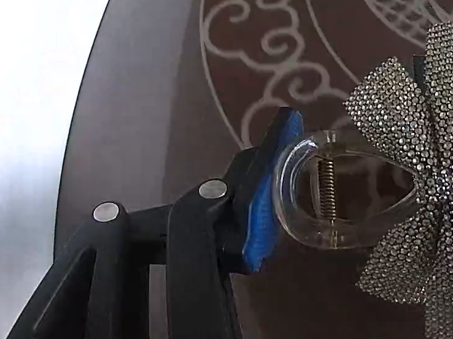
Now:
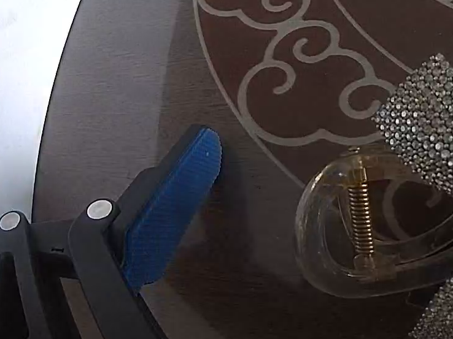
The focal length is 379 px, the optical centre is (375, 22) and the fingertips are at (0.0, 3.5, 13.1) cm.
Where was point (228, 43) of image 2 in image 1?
[232, 82]
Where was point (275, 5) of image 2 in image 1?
[273, 48]
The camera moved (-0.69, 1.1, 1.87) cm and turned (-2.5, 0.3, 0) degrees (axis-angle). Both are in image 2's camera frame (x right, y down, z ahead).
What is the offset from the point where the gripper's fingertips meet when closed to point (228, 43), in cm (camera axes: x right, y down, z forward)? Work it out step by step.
Match in image 1: (232, 82)
Lens distortion: too large to triangulate
Depth by eye ≈ 13.7 cm
Right of the camera ≈ -5.6 cm
Down from the camera ≈ 0.8 cm
From the fingertips = (right, down, depth) - fingertips = (-5.6, 0.8, 13.7) - (0.0, 3.5, 13.1) = (-5.6, -2.7, 0.6) cm
Is that point where the fingertips would close? no
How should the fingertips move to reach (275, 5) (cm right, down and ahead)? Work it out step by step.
Match in image 1: (273, 48)
Lens distortion: small
Without the rotation = (273, 48) rotated by (2.5, -0.3, 0) degrees = (271, 31)
Parallax in y = 31 - 5 = 26 px
Pixels from centre = 31 - 22 = 9 px
Depth = (focal length · move down - pixels from centre · move ahead) / parallax = (379 · 1.1 - 9 · 1.87) / 26 = (416.9 - 16.83) / 26 = 400.07 / 26 = 15.4 cm
Right of the camera = (x - centre x) · depth / focal length = (275 - 375) · 15.4 / 379 = -4.1 cm
Down from the camera = (y - centre y) · depth / focal length = (5 - 22) · 15.4 / 379 = -0.7 cm
From the fingertips = (right, down, depth) - fingertips = (-4.1, -0.7, 15.4) - (0.0, 3.5, 13.1) = (-4.1, -4.2, 2.3) cm
Is that point where the fingertips would close? no
